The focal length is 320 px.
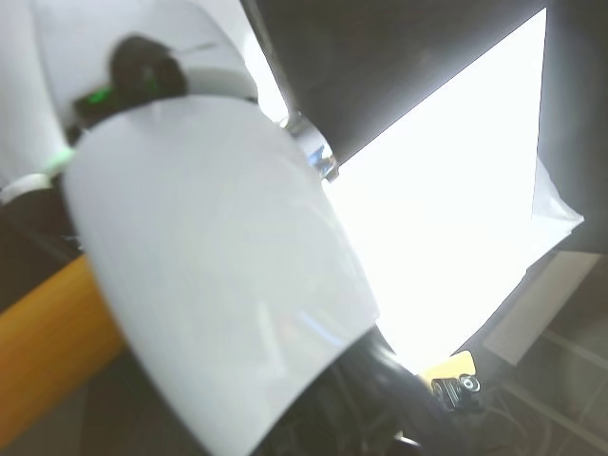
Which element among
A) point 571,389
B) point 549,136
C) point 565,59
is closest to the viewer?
point 565,59

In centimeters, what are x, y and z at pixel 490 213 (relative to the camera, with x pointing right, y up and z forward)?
(29.3, 7.0, 52.2)

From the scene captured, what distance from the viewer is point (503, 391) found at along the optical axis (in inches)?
66.53

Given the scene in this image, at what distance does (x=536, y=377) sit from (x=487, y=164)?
5.732 feet

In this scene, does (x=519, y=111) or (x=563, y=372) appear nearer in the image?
(x=519, y=111)

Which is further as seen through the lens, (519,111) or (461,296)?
(461,296)

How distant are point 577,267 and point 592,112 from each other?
1665 millimetres

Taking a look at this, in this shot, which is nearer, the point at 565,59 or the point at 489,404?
the point at 565,59

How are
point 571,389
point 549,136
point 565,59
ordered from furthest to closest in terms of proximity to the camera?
point 571,389, point 549,136, point 565,59

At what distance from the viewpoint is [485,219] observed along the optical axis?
1.724ft

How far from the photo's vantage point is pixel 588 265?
1.730m

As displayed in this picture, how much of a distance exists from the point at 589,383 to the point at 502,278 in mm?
1589

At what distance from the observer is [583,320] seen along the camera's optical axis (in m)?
1.693

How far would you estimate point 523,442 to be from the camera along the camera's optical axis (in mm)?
1641

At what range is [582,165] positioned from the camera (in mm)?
547

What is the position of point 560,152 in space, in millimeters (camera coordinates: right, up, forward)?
(426, 179, 531)

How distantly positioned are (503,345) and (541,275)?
0.459 m

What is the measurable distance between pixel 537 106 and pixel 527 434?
6.150 feet

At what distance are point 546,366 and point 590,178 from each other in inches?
60.85

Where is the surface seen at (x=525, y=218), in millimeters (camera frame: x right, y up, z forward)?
(396, 70, 583)

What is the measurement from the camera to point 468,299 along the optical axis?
2.012 ft

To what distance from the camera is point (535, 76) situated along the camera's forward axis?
0.414 meters

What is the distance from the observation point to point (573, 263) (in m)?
1.736
